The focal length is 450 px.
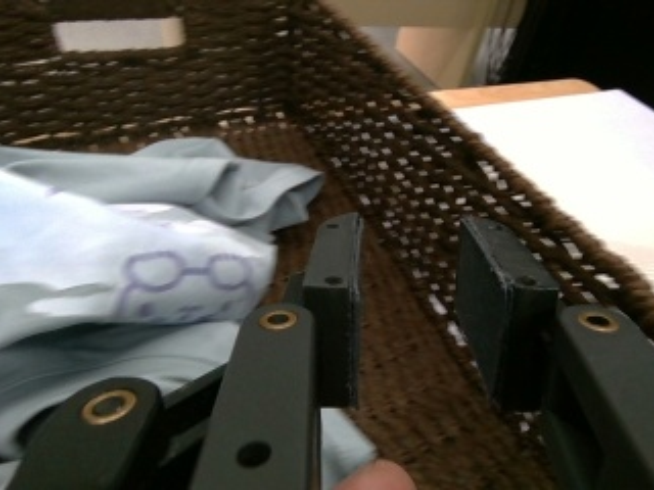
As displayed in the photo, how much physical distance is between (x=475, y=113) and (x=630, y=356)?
48.8 cm

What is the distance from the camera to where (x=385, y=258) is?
12.14 inches

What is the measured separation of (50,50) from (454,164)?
28.8 centimetres

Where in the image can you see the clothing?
(86, 276)

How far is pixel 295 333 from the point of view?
0.070 meters

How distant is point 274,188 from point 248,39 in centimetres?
15.3

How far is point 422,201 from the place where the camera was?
26.2 centimetres

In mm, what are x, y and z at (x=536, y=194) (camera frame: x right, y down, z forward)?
(91, -22, 186)

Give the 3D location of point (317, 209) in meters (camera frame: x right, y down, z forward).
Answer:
(-0.006, -0.027, 0.336)

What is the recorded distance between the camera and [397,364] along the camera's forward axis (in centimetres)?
25.3

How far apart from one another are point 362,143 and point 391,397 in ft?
0.558

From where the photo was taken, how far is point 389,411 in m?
0.233

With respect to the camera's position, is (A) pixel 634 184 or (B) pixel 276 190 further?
(A) pixel 634 184

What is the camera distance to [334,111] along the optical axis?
1.112 ft

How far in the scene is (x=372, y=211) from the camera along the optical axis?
31.8 cm

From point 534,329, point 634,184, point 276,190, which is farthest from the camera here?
point 634,184

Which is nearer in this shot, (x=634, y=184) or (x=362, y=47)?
(x=362, y=47)

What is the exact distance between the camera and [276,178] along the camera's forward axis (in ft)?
1.034
